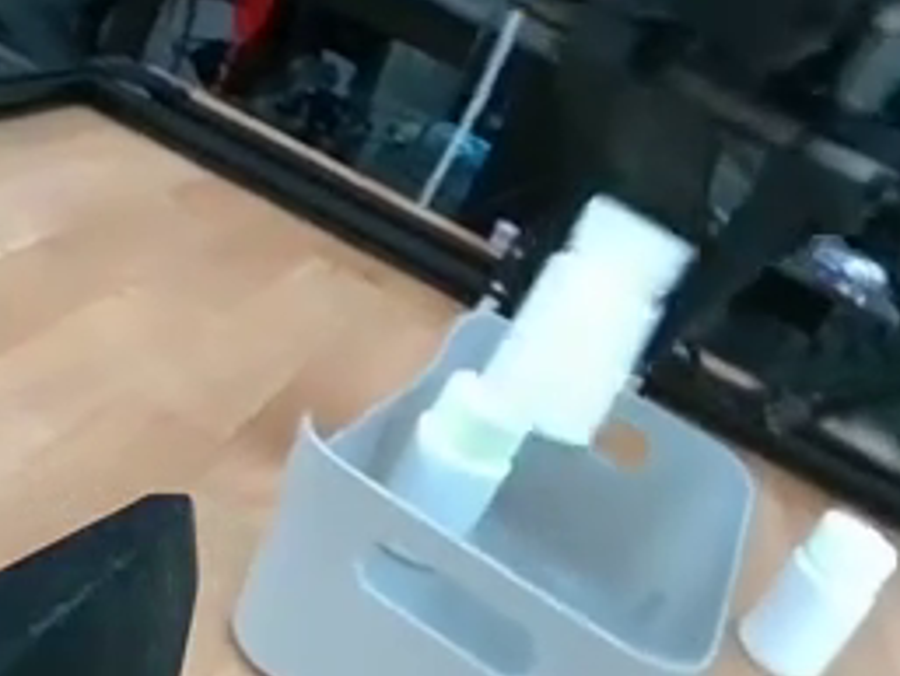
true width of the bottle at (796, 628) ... 1.6 in
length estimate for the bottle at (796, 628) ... 3.1 in
